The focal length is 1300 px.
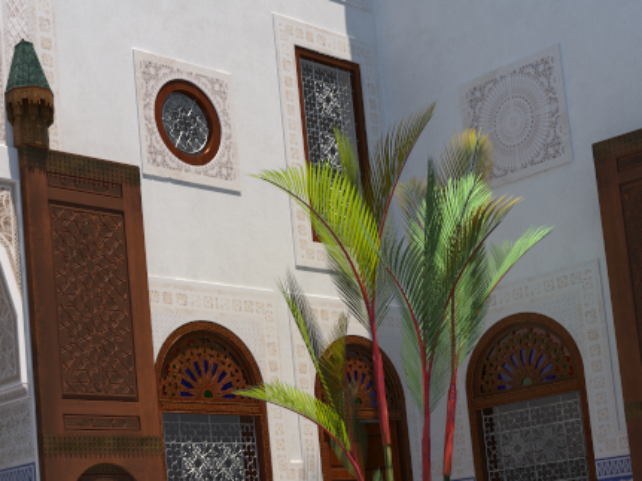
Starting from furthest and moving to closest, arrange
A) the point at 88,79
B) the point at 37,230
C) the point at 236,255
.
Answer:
the point at 236,255, the point at 88,79, the point at 37,230

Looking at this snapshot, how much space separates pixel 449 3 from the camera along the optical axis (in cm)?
669

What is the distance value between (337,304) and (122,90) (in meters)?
1.46

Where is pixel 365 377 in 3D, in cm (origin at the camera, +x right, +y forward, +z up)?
(22, 631, -66)

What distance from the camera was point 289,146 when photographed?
6.28 meters

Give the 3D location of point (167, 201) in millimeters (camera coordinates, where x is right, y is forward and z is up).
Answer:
(-658, 5627, 165)

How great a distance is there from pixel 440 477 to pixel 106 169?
7.47 feet

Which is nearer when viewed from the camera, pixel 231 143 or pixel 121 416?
pixel 121 416

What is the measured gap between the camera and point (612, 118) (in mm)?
5965

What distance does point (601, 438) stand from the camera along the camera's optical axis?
18.9ft

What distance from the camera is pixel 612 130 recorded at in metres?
5.96

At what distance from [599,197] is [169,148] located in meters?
1.85

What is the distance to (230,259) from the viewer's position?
581 centimetres

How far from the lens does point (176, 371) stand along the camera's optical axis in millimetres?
5439

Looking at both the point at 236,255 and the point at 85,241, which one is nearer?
the point at 85,241

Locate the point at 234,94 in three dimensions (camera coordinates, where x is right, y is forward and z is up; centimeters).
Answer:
(-40, 610, 66)

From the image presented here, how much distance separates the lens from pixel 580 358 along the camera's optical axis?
19.4ft

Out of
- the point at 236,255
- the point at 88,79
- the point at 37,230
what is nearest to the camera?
the point at 37,230

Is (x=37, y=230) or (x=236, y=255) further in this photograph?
(x=236, y=255)

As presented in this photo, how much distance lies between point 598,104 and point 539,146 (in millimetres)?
322

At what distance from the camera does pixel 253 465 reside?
5704mm

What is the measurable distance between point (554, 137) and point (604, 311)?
845mm

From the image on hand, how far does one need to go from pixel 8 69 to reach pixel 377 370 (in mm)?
1901
